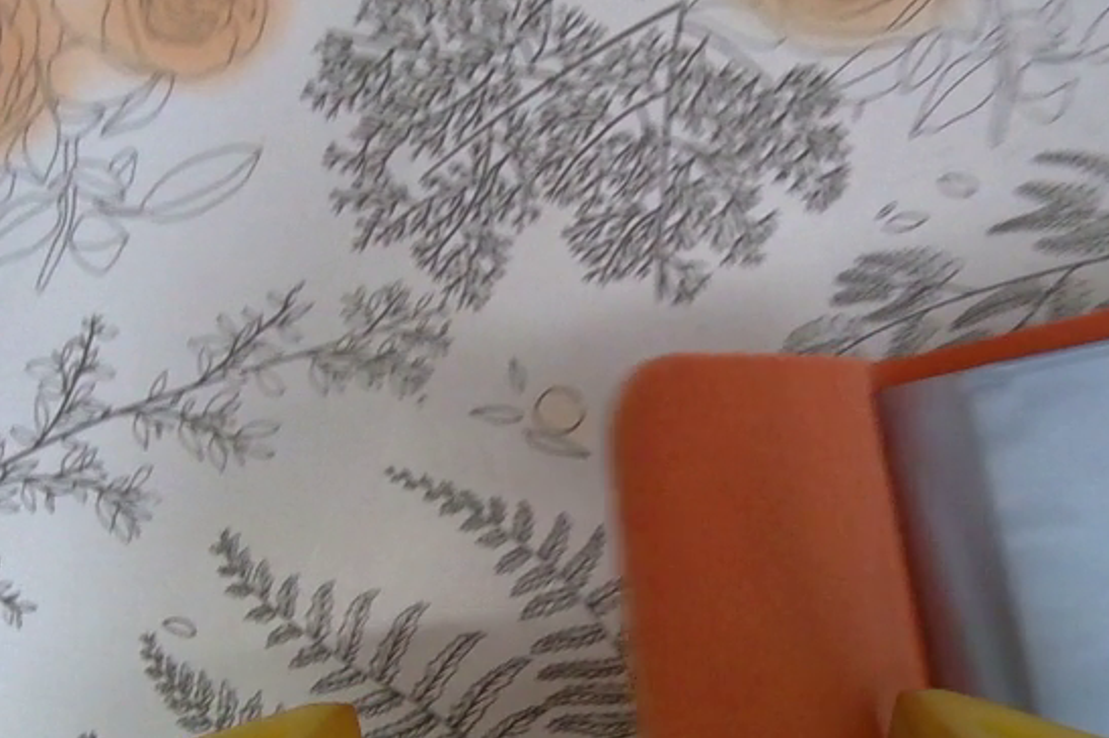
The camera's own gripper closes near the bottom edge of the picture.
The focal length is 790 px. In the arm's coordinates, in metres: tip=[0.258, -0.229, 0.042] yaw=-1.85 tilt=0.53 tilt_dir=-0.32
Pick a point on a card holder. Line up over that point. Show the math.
Card holder: at (747, 631)
Spot straight below the gripper: (621, 684)
Offset right in the image ≈ 0.015 m
Offset up in the image ≈ 0.012 m
Image right, in the arm's axes = (cos(yaw), sin(yaw)) = (cos(-1.85), sin(-1.85)) = (-0.276, -0.961)
Image up, in the arm's axes = (-sin(yaw), cos(yaw)) = (0.961, -0.276)
Move = offset right × image right + offset up × image up = 0.015 × (-0.276, -0.961) + 0.012 × (0.961, -0.276) = (0.007, -0.018) m
Goal = tip + move = (0.258, -0.229) + (0.007, -0.018) = (0.265, -0.247) m
Length of the move = √(0.007² + (-0.018)²) = 0.019 m
Lined up already (within 0.02 m)? 0.019 < 0.02, so yes
